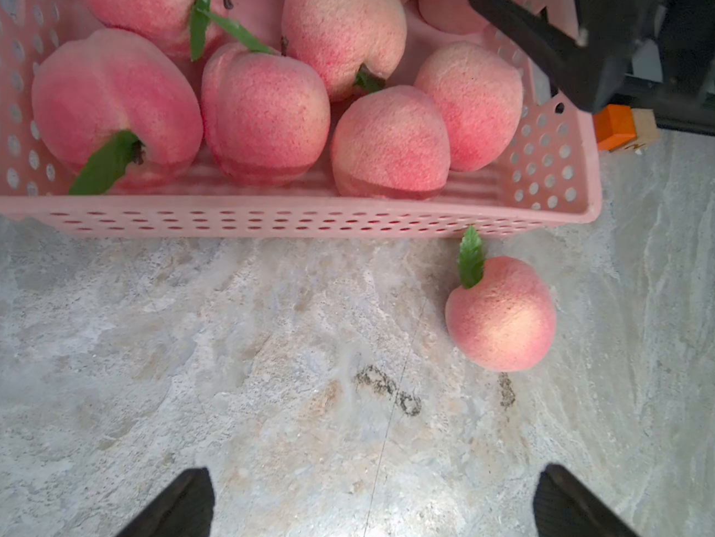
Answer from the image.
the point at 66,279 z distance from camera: 22.0 cm
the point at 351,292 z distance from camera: 26.8 cm
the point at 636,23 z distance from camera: 13.3 cm
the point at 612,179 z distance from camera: 36.1 cm
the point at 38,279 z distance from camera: 21.7 cm
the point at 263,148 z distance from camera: 20.9 cm
